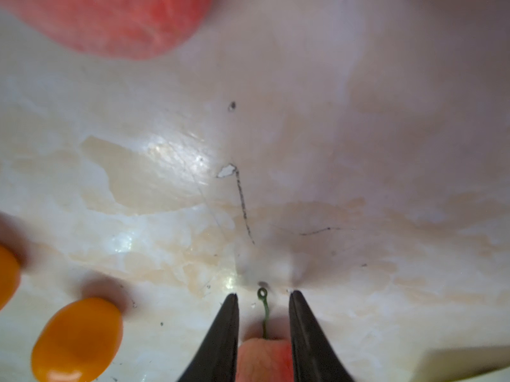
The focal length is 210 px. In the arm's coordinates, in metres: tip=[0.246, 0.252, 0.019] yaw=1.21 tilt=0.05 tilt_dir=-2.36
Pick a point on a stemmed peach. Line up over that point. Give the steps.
Stemmed peach: at (264, 360)
Going straight down, the gripper lands at: (262, 284)
Offset right in the picture ≈ 0.001 m
Offset up in the picture ≈ -0.029 m
Picture right, in the arm's axes = (cos(yaw), sin(yaw)) = (cos(1.21), sin(1.21)) = (0.353, 0.936)
Picture up, in the arm's axes = (-sin(yaw), cos(yaw)) = (-0.936, 0.353)
Move = offset right × picture right + offset up × picture up = 0.001 × (0.353, 0.936) + (-0.029) × (-0.936, 0.353) = (0.027, -0.009) m
Goal = tip + move = (0.246, 0.252) + (0.027, -0.009) = (0.273, 0.243) m
Distance to move = √(0.027² + (-0.009)²) = 0.028 m
Already lined up (within 0.02 m)? 0.028 ≥ 0.02, so no
